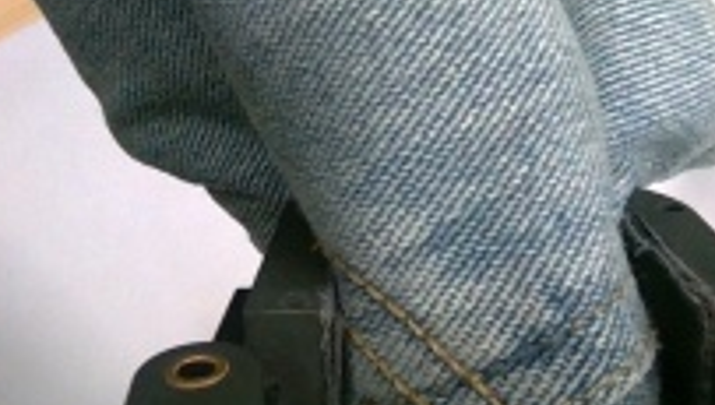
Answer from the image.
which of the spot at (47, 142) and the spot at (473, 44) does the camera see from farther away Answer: The spot at (47, 142).
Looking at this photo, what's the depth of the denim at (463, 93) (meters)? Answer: 0.071 metres.
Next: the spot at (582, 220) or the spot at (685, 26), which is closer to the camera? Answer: The spot at (582, 220).
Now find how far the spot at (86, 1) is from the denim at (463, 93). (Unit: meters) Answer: 0.049 metres.
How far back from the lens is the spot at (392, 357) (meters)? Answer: 0.077 metres.
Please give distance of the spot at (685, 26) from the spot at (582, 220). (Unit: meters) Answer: 0.039 metres.
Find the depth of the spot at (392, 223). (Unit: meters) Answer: 0.074 metres.
